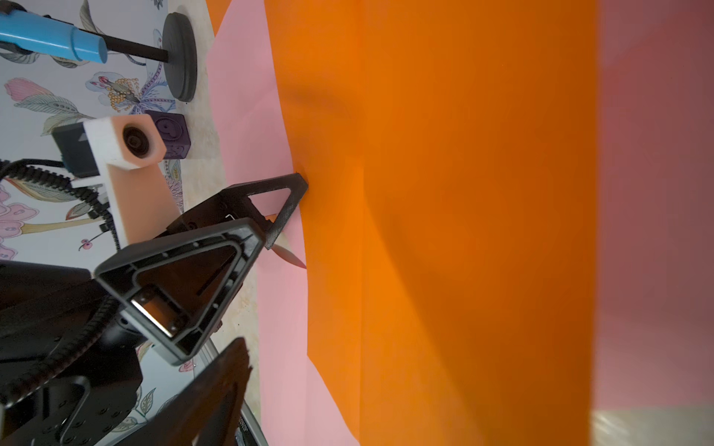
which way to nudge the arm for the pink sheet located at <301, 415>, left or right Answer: left
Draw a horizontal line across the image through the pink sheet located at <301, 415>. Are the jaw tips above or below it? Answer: above
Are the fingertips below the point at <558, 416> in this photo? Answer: no
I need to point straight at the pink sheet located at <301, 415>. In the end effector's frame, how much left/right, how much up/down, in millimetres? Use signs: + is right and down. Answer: (-55, 226)
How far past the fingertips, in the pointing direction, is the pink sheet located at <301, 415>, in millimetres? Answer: 93
